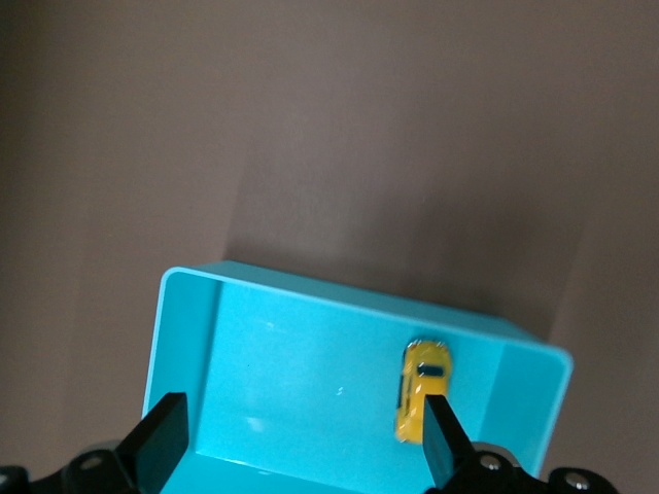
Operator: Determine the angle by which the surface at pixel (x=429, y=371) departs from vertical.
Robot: Approximately 70 deg
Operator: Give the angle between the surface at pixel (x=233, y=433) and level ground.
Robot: Approximately 0 deg
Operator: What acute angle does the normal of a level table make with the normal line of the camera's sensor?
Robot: Approximately 8 deg
